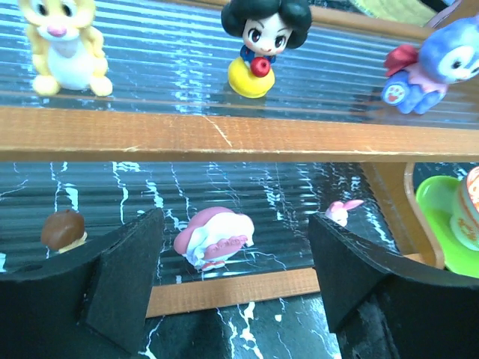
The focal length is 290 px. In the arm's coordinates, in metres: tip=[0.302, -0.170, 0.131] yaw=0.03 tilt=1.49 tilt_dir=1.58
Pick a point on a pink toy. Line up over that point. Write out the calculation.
Pink toy: at (215, 238)
Going straight down, the gripper lands at: (216, 259)
Error right in the picture ≈ -0.004 m
Error up in the picture ≈ 0.010 m
Picture right, in the arm's axes = (cos(yaw), sin(yaw)) = (cos(0.03), sin(0.03)) = (1.000, 0.030)
Picture up, in the arm's axes = (-sin(yaw), cos(yaw)) = (-0.030, 1.000)
Move = error right * picture right + error up * picture up = -0.004 * (1.000, 0.030) + 0.010 * (-0.030, 1.000) = (-0.004, 0.010) m
Target = tip + move = (0.302, -0.170) + (-0.004, 0.010) = (0.298, -0.160) m
Length of the move = sqrt((-0.004)^2 + 0.010^2) = 0.011 m
Already lined up (within 0.02 m)? 0.011 < 0.02, so yes
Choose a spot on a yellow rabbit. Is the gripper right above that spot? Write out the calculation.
Yellow rabbit: at (63, 45)
Going straight down, the gripper lands at: (216, 259)
Error right in the picture ≈ -0.081 m
Error up in the picture ≈ 0.033 m
Picture right, in the arm's axes = (cos(yaw), sin(yaw)) = (cos(0.03), sin(0.03)) = (1.000, 0.030)
Picture up, in the arm's axes = (-sin(yaw), cos(yaw)) = (-0.030, 1.000)
Move = error right * picture right + error up * picture up = -0.081 * (1.000, 0.030) + 0.033 * (-0.030, 1.000) = (-0.082, 0.031) m
Target = tip + move = (0.302, -0.170) + (-0.082, 0.031) = (0.220, -0.139) m
Length of the move = sqrt((-0.082)^2 + 0.031^2) = 0.088 m
Lined up (within 0.02 m)? 0.088 >= 0.02, so no
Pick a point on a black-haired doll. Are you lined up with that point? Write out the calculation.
Black-haired doll: at (266, 37)
Going straight down, the gripper lands at: (216, 259)
Error right in the picture ≈ -0.003 m
Error up in the picture ≈ 0.054 m
Picture right, in the arm's axes = (cos(yaw), sin(yaw)) = (cos(0.03), sin(0.03)) = (1.000, 0.030)
Picture up, in the arm's axes = (-sin(yaw), cos(yaw)) = (-0.030, 1.000)
Move = error right * picture right + error up * picture up = -0.003 * (1.000, 0.030) + 0.054 * (-0.030, 1.000) = (-0.005, 0.054) m
Target = tip + move = (0.302, -0.170) + (-0.005, 0.054) = (0.297, -0.116) m
Length of the move = sqrt((-0.005)^2 + 0.054^2) = 0.054 m
Lined up (within 0.02 m)? 0.054 >= 0.02, so no
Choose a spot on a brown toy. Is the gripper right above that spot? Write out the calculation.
Brown toy: at (63, 228)
Going straight down, the gripper lands at: (216, 259)
Error right in the picture ≈ -0.096 m
Error up in the picture ≈ 0.007 m
Picture right, in the arm's axes = (cos(yaw), sin(yaw)) = (cos(0.03), sin(0.03)) = (1.000, 0.030)
Picture up, in the arm's axes = (-sin(yaw), cos(yaw)) = (-0.030, 1.000)
Move = error right * picture right + error up * picture up = -0.096 * (1.000, 0.030) + 0.007 * (-0.030, 1.000) = (-0.096, 0.004) m
Target = tip + move = (0.302, -0.170) + (-0.096, 0.004) = (0.206, -0.166) m
Length of the move = sqrt((-0.096)^2 + 0.004^2) = 0.096 m
Lined up (within 0.02 m)? 0.096 >= 0.02, so no
